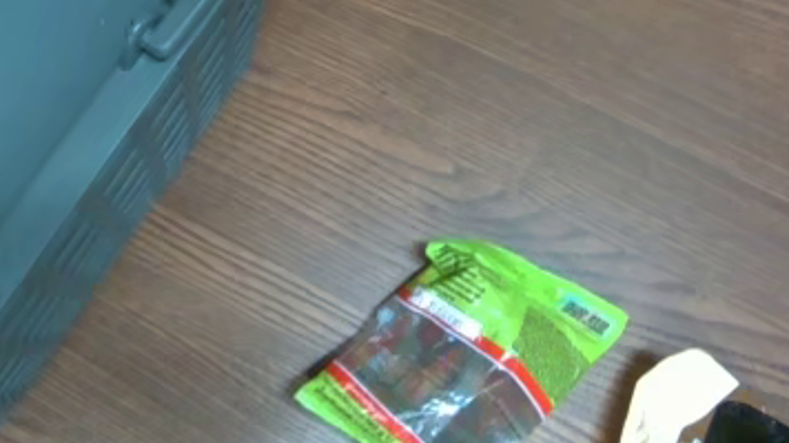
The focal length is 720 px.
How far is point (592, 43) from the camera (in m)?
0.541
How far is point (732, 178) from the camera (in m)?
0.521
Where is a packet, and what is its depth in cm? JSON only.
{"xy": [475, 348], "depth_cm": 44.0}
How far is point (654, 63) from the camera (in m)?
0.540
